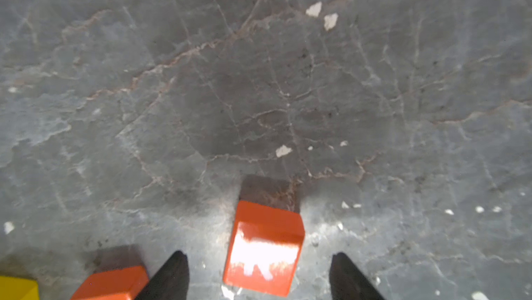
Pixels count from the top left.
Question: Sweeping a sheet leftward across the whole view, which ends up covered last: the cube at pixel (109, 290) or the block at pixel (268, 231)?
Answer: the cube

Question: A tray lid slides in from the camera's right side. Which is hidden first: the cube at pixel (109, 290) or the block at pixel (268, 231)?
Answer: the block

